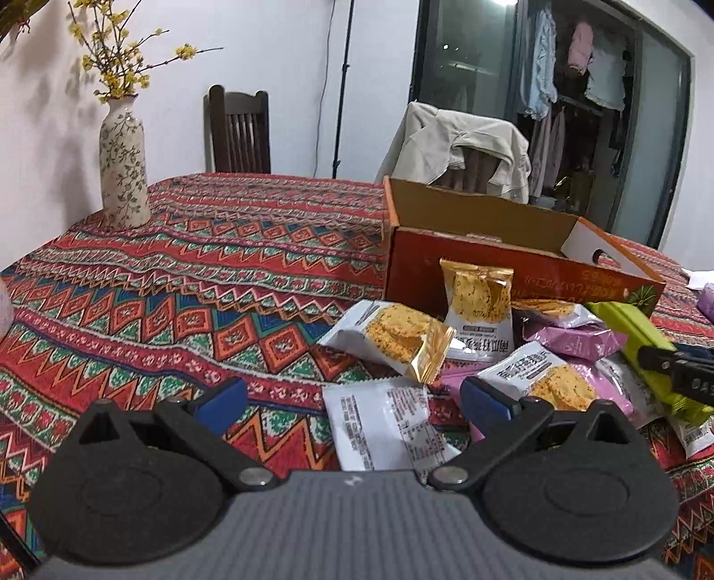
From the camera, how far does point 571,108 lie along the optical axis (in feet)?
8.32

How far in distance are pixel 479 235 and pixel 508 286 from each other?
0.26m

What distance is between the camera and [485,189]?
117.9 centimetres

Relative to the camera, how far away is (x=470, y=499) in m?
0.06

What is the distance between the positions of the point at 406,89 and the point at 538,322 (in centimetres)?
187.8

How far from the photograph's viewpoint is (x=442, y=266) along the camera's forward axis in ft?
0.83

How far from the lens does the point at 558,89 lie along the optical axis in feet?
7.25

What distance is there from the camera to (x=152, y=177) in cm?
58.1

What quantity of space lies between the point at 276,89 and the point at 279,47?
18.3 centimetres

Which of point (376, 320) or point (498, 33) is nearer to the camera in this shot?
point (376, 320)

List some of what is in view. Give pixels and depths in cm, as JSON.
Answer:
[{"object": "white packet", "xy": [383, 423], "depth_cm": 17.0}, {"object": "dark wooden chair", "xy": [238, 132], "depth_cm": 88.9}, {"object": "flowered vase", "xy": [122, 164], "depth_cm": 34.1}, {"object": "beige jacket", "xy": [461, 143], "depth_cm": 110.2}, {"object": "table", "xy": [178, 290], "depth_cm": 25.9}]

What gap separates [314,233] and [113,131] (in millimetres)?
317

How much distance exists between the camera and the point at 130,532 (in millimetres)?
35

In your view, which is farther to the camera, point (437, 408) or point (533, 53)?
point (533, 53)

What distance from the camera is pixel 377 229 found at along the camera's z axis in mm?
451

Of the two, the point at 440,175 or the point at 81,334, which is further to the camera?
the point at 440,175

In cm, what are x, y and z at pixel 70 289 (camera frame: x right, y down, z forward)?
(-29.2, -0.8, 25.0)

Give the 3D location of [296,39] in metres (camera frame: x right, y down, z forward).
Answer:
(-0.255, -1.131, 1.123)
